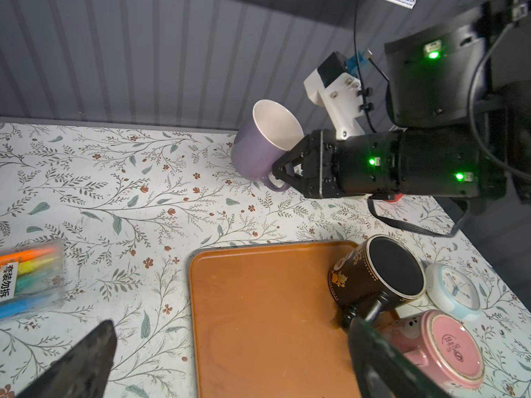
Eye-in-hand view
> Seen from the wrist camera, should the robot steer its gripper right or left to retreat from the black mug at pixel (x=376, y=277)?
left
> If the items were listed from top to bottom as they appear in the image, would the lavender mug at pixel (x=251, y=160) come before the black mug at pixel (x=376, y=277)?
yes
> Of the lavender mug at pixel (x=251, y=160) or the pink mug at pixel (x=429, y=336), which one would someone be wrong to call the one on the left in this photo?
the pink mug
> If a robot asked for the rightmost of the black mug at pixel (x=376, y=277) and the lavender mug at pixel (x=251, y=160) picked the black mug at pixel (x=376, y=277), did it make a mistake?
no
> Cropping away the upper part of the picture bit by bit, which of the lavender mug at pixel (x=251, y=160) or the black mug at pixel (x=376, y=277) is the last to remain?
the black mug
